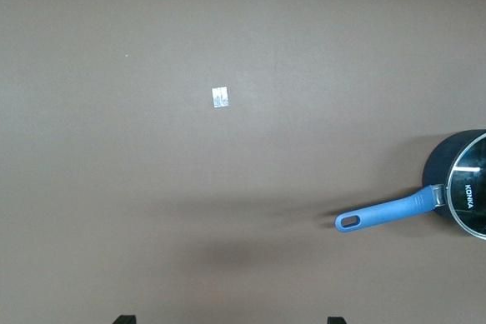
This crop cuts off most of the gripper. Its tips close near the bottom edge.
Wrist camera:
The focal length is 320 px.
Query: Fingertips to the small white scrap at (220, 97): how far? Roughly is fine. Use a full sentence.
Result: The distance from the fingertips to the small white scrap at (220, 97) is 17 inches.
